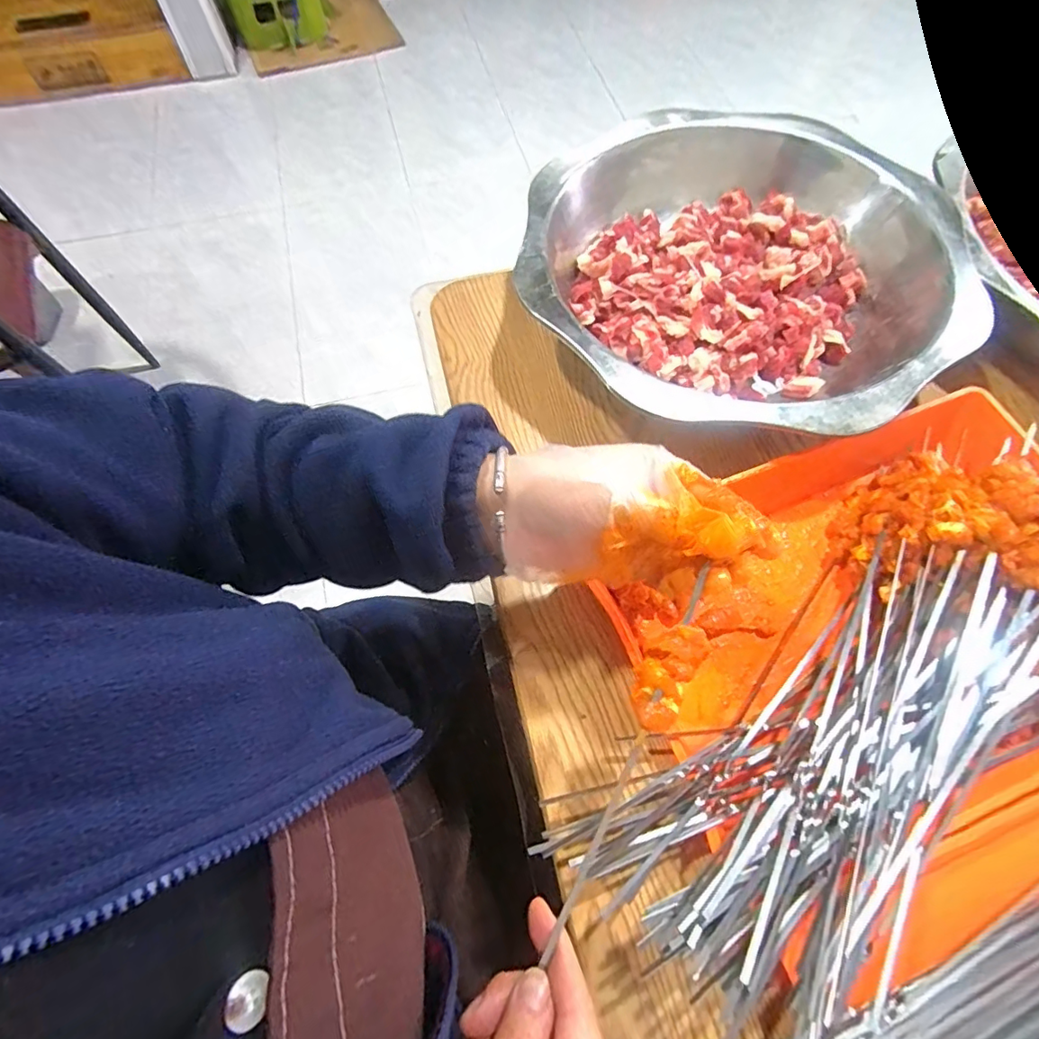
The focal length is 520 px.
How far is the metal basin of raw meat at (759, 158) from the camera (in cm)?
45.0
